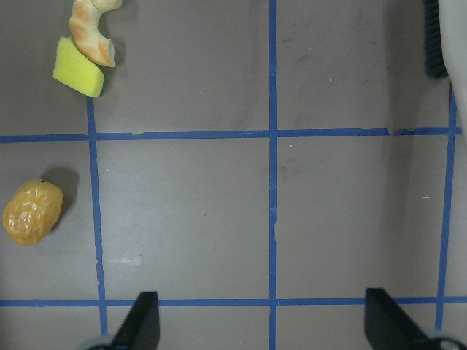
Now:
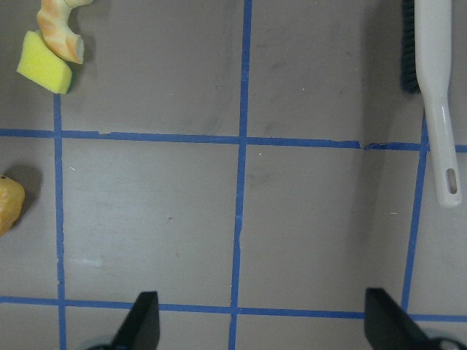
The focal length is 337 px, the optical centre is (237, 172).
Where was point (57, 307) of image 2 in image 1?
[98, 308]
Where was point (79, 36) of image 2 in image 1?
[110, 40]
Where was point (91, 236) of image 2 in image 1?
[129, 236]
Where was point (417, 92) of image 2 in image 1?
[443, 76]
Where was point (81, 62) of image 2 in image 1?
[113, 65]
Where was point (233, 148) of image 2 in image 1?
[264, 141]
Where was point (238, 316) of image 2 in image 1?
[278, 307]
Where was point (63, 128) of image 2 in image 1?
[97, 131]
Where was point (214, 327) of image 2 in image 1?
[252, 319]
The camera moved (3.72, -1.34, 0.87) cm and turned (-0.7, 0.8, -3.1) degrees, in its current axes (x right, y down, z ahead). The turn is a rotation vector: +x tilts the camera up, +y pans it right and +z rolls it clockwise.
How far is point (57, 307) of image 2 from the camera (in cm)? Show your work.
Same point in image 1: (98, 308)
Lens distortion: small
Without the rotation = (98, 308) rotated by (0.7, -0.8, 3.1) degrees = (86, 296)
Parallax in x = 86 - 57 = 29 px
Pixels from centre = 86 - 237 = -151 px
Depth = (focal length × move right - pixels from centre × move ahead) / parallax = (337 × 3.72 - (-151) × 0.87) / 29 = (1253.64 - (-131.37)) / 29 = 1385.01 / 29 = 47.8 cm
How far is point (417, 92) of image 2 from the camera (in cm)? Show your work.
Same point in image 1: (443, 76)
Lens distortion: small
Without the rotation = (443, 76) rotated by (0.7, -0.8, 3.1) degrees = (442, 83)
Parallax in x = 442 - 417 = 25 px
Pixels from centre = 442 - 237 = 205 px
Depth = (focal length × move right - pixels from centre × move ahead) / parallax = (337 × 3.72 - 205 × 0.87) / 25 = (1253.64 - 178.35) / 25 = 1075.29 / 25 = 43.0 cm
